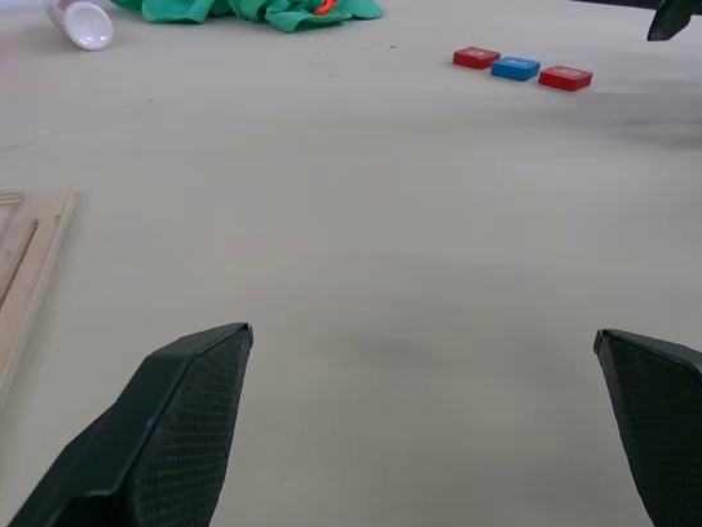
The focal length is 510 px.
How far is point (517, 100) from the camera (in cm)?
34.1
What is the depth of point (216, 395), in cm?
8.1
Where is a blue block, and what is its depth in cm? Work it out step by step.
Location: (510, 67)
Opposite edges: (493, 64), (536, 73)
Size in the image = √((536 - 493)² + (73 - 64)²) = 44 px
True size ≈ 3.3 cm
Distance from the camera = focal length · true size / size in the image = 510 · 3.3 / 44 = 38.2 cm
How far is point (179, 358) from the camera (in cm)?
7.3
